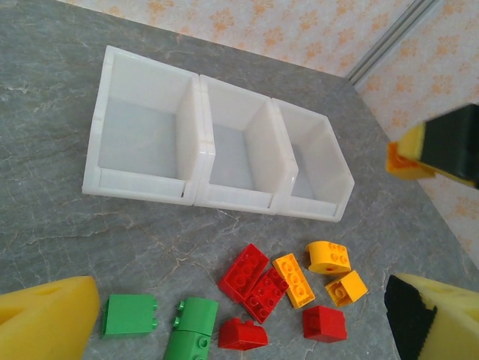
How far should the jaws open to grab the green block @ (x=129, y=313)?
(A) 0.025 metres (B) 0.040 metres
B
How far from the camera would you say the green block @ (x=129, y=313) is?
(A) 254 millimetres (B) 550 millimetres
A
